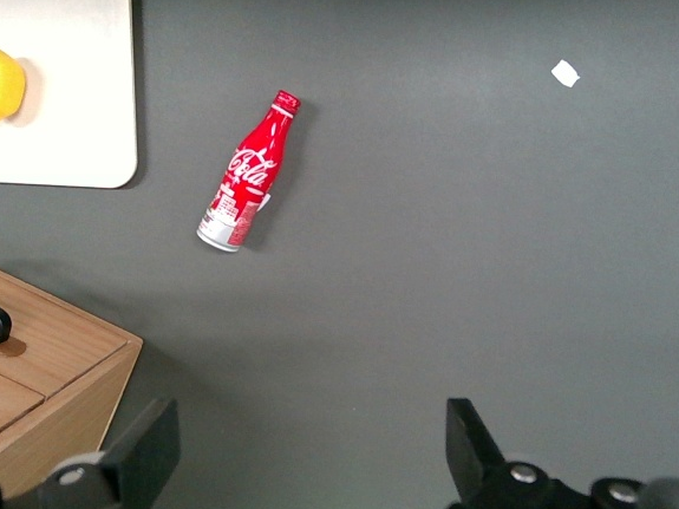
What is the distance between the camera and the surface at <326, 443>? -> 23.7 inches
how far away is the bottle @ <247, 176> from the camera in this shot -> 19.3 inches
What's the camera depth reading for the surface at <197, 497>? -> 24.8 inches
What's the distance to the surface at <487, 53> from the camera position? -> 19.7 inches
